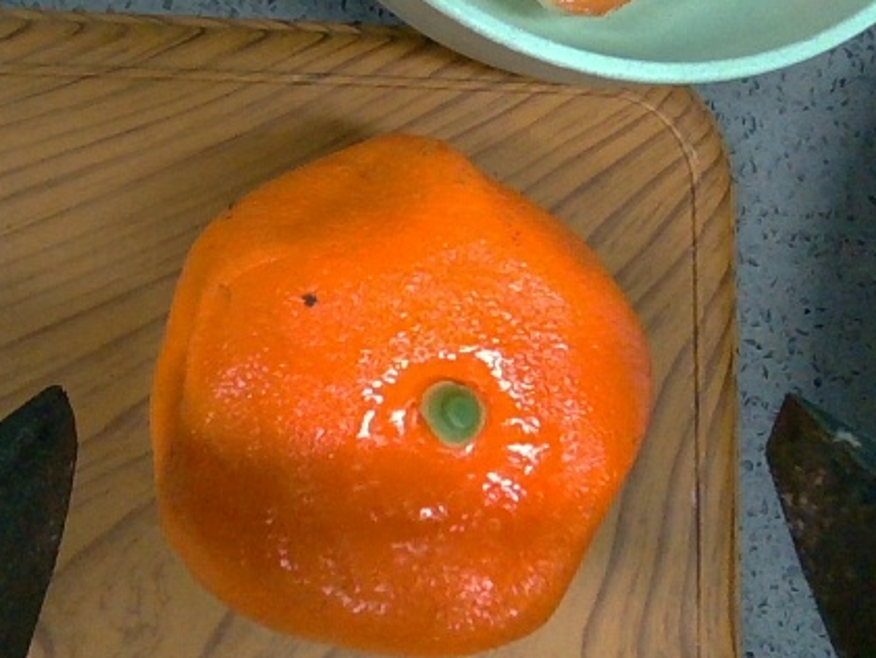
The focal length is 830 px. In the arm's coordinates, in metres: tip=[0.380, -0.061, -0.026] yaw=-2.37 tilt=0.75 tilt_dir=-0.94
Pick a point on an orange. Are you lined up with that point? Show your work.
Orange: at (402, 394)
Where the gripper would land if lowered straight down: (421, 420)
Gap right in the image: about -0.004 m
Gap up in the image: about 0.002 m
Image right, in the arm's axes = (cos(yaw), sin(yaw)) = (cos(-2.37), sin(-2.37)) = (-0.717, -0.697)
Image up, in the arm's axes = (-sin(yaw), cos(yaw)) = (0.697, -0.717)
Move = gap right * image right + gap up * image up = -0.004 * (-0.717, -0.697) + 0.002 * (0.697, -0.717) = (0.004, 0.001) m
Target = tip + move = (0.380, -0.061) + (0.004, 0.001) = (0.384, -0.060) m
Length of the move = sqrt(0.004^2 + 0.001^2) = 0.004 m
Lined up (within 0.02 m)? 0.004 < 0.02, so yes
